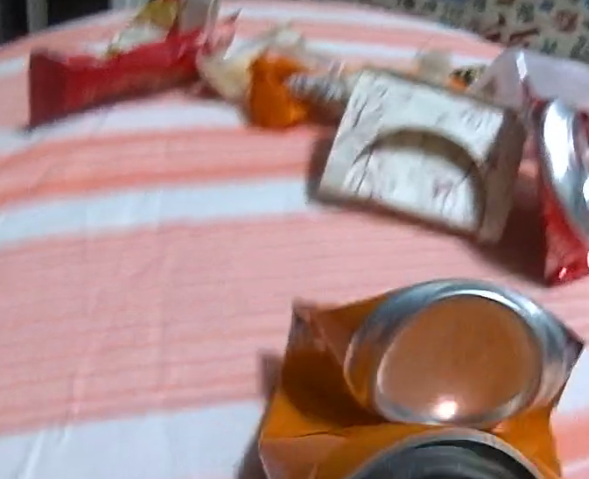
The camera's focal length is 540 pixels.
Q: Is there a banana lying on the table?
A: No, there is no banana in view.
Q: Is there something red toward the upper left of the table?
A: Yes, a red wrapper.
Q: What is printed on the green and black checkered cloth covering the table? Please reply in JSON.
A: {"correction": "The cloth is not green and black checkered; it has pinkish-orange and white stripes."}
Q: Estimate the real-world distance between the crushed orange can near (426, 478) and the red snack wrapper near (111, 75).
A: Best guess: 9.7 in.
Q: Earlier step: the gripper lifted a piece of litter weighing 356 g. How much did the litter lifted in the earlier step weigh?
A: 356 g
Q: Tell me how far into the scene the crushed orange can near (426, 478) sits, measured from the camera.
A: The crushed orange can near (426, 478) sits about 3.6 in away.
